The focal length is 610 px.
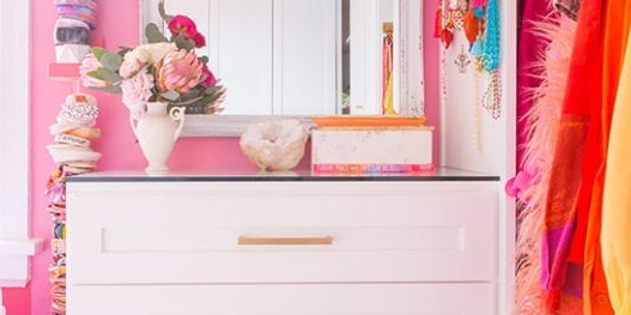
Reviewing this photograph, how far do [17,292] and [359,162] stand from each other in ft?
3.47

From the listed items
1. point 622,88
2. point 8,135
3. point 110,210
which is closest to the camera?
point 622,88

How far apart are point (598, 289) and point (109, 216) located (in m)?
0.92

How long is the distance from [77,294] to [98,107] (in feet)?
2.17

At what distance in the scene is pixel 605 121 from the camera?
36.5 inches

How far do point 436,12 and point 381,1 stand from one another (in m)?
0.17

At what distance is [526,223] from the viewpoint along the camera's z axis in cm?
120

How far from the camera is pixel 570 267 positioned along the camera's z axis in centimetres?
105

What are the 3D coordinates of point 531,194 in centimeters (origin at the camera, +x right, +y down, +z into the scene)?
(41, 7, 116)

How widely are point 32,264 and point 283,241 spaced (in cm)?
88

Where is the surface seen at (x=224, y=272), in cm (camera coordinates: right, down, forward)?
(-19, 24, 127)

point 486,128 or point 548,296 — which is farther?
point 486,128

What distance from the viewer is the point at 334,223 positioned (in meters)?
1.29

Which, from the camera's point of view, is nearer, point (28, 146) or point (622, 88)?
point (622, 88)

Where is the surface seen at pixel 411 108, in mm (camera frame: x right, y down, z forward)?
(278, -143, 1788)

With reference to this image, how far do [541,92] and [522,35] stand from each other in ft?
0.70

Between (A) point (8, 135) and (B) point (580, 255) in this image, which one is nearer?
(B) point (580, 255)

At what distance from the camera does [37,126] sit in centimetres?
174

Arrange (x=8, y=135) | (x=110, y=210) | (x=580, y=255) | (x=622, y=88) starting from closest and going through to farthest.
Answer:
(x=622, y=88) < (x=580, y=255) < (x=110, y=210) < (x=8, y=135)

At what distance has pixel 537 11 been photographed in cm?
129

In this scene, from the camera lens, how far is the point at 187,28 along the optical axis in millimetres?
1678

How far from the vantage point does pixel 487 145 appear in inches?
55.8

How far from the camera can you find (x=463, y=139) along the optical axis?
1596 mm
